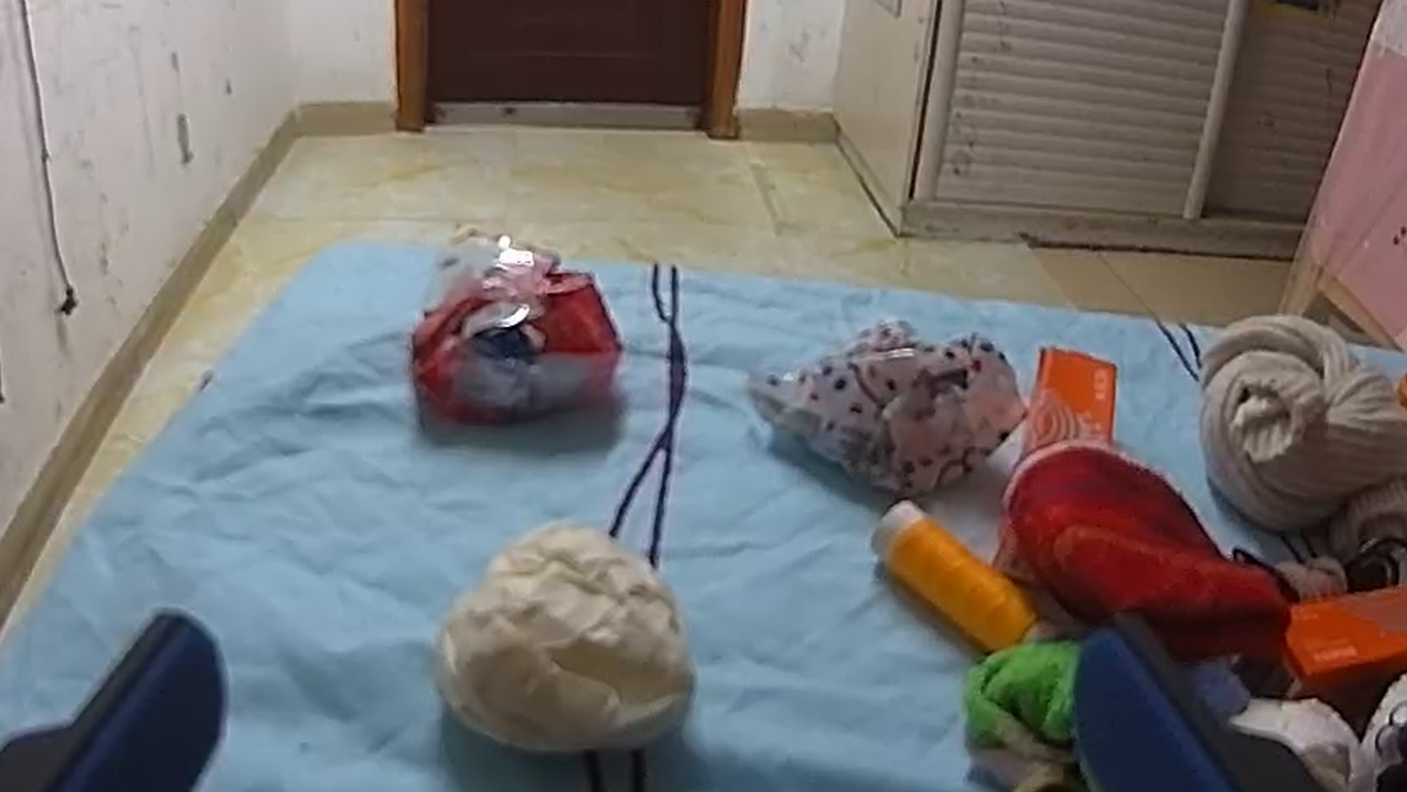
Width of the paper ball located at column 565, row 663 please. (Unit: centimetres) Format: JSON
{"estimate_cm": 5.0}
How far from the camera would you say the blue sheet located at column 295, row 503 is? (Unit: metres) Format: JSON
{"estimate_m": 0.270}
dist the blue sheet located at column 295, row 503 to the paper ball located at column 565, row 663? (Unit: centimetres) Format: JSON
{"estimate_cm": 11.7}
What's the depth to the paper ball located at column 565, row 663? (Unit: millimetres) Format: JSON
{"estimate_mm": 187}
